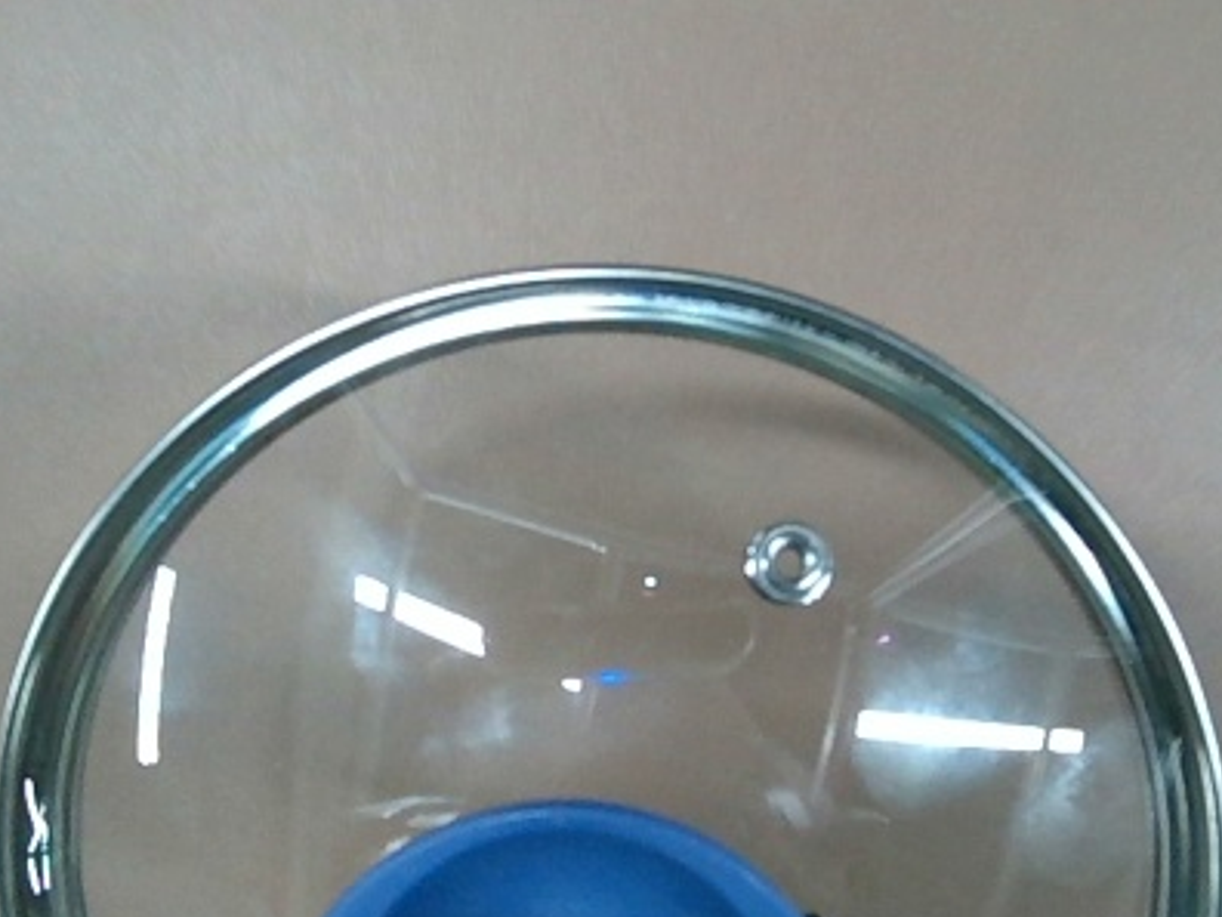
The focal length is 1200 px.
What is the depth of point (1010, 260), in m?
0.249
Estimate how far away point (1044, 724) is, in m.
0.246
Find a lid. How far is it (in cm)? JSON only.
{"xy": [683, 548], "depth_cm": 24.5}
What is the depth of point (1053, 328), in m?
0.252
